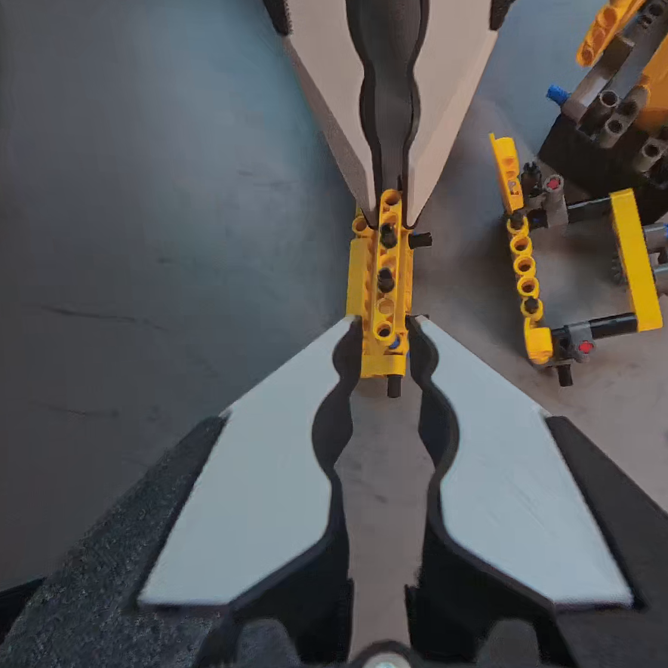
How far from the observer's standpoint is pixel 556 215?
7.21 inches

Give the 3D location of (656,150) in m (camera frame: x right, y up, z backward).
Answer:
(0.120, 0.066, -0.167)

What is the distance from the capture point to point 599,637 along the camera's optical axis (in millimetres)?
53

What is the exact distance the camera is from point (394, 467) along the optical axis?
177 mm

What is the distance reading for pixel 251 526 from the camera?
0.073m

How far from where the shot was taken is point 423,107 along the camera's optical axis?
6.05 inches

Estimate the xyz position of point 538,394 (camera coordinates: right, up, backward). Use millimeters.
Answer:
(83, -25, -179)

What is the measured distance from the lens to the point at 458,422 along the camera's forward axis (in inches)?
3.56

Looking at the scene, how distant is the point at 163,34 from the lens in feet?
0.770

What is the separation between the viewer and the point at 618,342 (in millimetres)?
182

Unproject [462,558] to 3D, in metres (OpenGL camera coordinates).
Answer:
(0.019, -0.032, -0.065)

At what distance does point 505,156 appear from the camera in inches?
6.44
